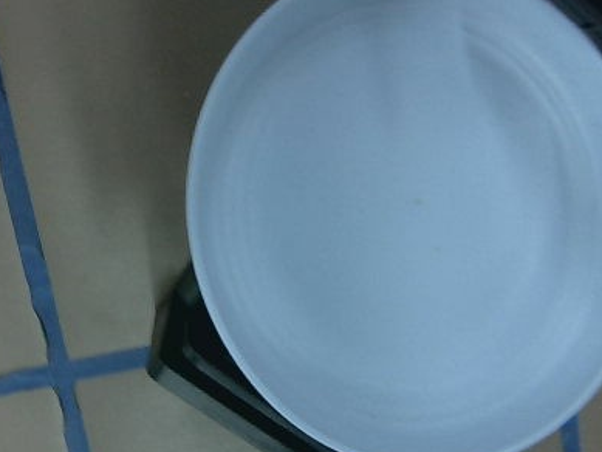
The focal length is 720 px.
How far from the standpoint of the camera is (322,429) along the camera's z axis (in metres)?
0.270

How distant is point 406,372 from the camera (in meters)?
0.303

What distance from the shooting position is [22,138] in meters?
0.305

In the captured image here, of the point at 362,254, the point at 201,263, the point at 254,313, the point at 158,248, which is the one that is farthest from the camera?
the point at 158,248

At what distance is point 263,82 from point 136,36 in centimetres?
7.0

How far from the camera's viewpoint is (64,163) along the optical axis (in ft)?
1.017

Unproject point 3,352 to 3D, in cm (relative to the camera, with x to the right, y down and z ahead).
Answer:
(-13.3, 5.7, 31.7)

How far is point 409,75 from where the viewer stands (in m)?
0.300

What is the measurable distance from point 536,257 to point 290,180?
0.381ft

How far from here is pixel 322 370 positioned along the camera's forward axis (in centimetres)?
28.9

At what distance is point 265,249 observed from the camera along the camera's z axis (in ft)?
0.930

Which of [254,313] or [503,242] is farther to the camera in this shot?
[503,242]

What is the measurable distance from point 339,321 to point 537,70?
0.136m

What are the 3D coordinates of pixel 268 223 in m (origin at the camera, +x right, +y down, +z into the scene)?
(-0.013, -0.001, 0.284)

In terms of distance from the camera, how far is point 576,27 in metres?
0.292

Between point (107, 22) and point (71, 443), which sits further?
point (71, 443)

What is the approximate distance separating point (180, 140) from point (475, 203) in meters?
0.131

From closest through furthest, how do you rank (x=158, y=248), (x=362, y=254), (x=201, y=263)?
1. (x=201, y=263)
2. (x=362, y=254)
3. (x=158, y=248)

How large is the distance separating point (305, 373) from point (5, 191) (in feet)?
0.494

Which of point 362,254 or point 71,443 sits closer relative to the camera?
point 362,254

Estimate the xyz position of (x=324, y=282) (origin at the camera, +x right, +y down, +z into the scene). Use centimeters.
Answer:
(0.9, 2.3, 29.4)

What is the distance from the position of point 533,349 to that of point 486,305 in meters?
0.027

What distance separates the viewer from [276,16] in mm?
262
